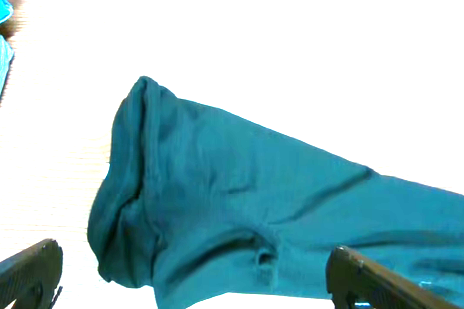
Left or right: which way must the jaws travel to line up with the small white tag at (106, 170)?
left
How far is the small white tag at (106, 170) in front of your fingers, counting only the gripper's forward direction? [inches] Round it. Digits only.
8
